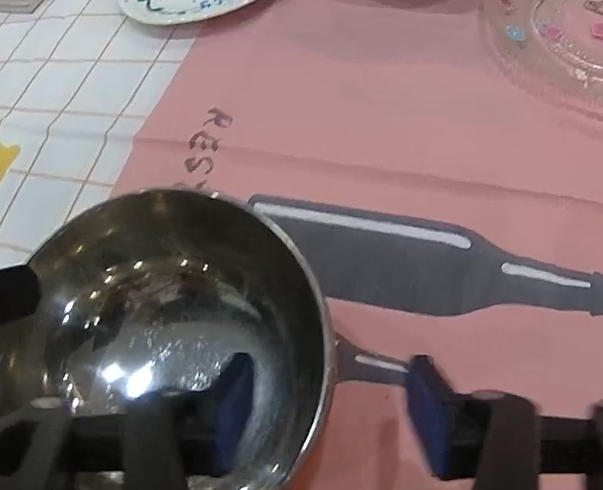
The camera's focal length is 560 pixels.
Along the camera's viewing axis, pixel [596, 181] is 10.0 inches out.
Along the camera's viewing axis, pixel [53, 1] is 17.2 inches out.
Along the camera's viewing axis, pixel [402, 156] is 11.2 inches out.
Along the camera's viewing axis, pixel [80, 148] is 13.2 inches out.
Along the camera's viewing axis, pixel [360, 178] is 11.1 inches out.
